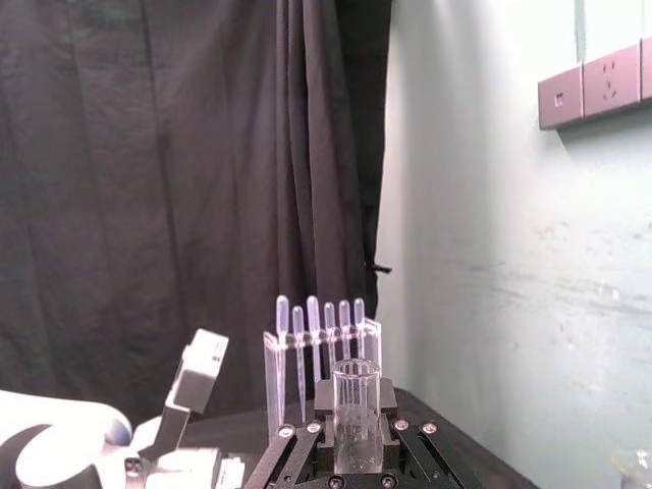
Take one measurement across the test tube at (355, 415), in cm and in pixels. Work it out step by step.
Physical size ≈ 1.6 cm
Endpoints: (334, 416), (379, 415)
Size in the image = sqrt((379 - 334)^2 + (416 - 415)^2) = 45 px
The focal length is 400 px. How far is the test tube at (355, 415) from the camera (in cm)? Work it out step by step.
Depth = focal length * physical size / size in the image = 400 * 1.6 / 45 = 14.2 cm
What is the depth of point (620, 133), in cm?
64.6
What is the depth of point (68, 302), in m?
1.11
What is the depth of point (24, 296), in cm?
109.6
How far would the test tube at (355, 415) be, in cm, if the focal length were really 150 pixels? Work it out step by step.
Depth = focal length * physical size / size in the image = 150 * 1.6 / 45 = 5.3 cm
